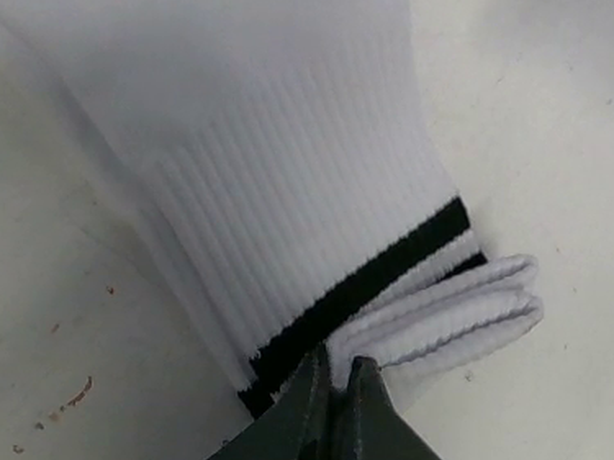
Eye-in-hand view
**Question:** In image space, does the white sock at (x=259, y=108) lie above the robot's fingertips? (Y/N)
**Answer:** Y.

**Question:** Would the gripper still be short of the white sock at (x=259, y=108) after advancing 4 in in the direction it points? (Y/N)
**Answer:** N.

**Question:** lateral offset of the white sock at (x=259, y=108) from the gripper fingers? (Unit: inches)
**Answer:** 0.8 in to the left.

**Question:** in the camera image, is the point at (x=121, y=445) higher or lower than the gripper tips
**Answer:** Lower.

